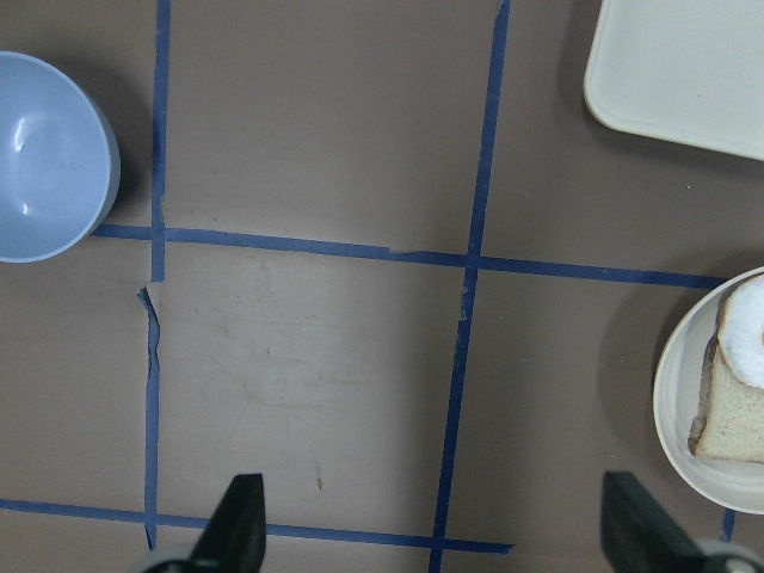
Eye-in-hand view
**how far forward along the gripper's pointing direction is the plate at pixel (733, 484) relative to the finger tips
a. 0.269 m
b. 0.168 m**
a. 0.269 m

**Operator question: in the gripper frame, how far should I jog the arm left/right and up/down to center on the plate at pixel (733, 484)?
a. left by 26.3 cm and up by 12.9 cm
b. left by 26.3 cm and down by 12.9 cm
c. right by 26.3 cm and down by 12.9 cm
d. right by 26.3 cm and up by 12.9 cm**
c. right by 26.3 cm and down by 12.9 cm

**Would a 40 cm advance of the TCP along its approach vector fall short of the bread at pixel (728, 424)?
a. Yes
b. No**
b. No

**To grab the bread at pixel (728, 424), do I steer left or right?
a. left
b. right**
b. right

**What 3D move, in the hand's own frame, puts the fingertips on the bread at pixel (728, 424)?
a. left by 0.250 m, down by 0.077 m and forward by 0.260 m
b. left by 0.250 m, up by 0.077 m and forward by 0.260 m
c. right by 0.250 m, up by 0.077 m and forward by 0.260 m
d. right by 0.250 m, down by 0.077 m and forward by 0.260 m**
d. right by 0.250 m, down by 0.077 m and forward by 0.260 m

